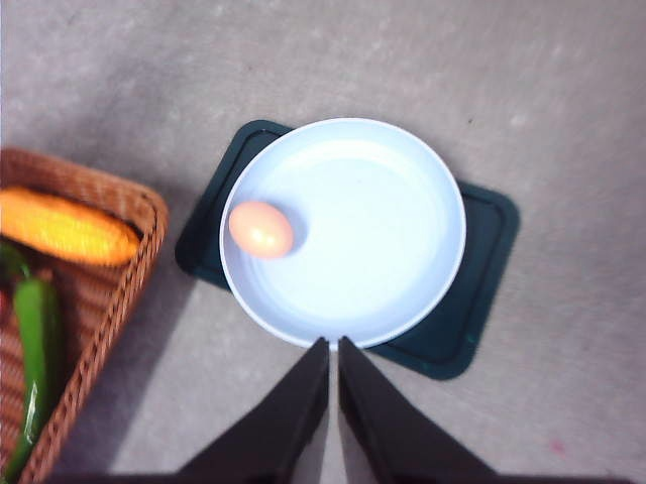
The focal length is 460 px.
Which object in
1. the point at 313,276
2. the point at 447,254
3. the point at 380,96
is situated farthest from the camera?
the point at 380,96

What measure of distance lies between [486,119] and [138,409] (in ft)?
1.276

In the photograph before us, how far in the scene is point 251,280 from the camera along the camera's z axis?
378 mm

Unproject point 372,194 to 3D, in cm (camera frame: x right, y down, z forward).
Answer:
(3.6, -4.1, 39.4)

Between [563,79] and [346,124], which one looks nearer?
[346,124]

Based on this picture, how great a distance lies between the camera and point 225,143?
1.449 ft

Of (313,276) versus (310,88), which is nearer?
(313,276)

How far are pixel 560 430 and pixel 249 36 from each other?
1.499ft

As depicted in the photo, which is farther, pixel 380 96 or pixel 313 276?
pixel 380 96

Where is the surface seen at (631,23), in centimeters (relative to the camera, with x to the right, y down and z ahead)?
(28.5, -20.7, 43.4)

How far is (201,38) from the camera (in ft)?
1.599

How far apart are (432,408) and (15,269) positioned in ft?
1.160

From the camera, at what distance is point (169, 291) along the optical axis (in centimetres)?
39.9

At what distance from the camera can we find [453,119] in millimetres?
423

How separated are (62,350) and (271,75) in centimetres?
31.3

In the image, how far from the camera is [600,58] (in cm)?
42.5

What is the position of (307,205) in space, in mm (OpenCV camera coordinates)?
(-21, -32, 401)

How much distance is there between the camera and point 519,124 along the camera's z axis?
16.28 inches

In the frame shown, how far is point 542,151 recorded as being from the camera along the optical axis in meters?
0.402

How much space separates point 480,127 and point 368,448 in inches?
15.44

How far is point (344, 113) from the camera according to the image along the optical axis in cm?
43.8

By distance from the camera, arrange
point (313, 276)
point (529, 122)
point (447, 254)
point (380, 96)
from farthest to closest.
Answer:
1. point (380, 96)
2. point (529, 122)
3. point (313, 276)
4. point (447, 254)

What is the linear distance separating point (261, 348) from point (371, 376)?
0.956 feet
